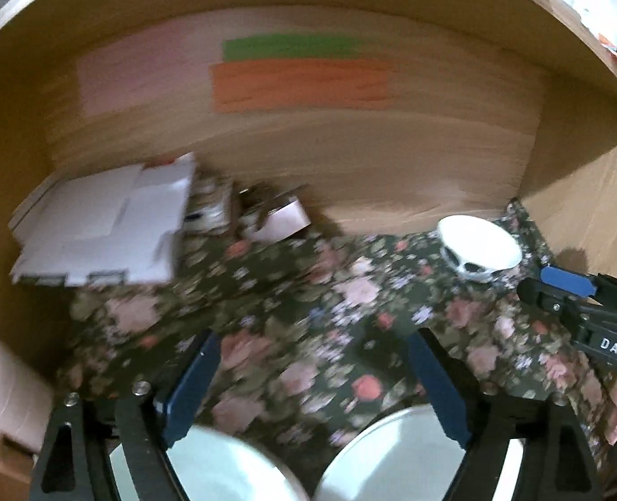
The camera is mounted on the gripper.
How far is the surface at (439, 107) located from the floral cloth near (316, 310)?
approx. 316 millimetres
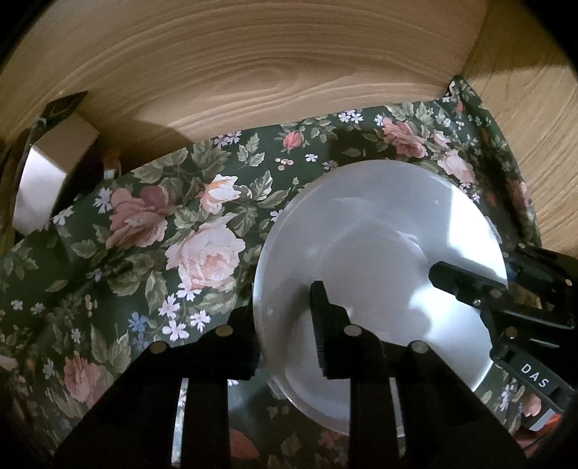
How far is the floral cloth near (145, 224) located from the surface at (438, 312)?
approx. 212 millimetres
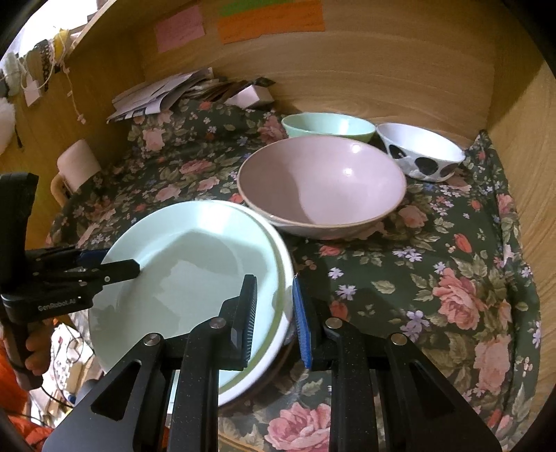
How far is the surface at (340, 348) located from the wooden alcove near (382, 80)?
approx. 392 millimetres
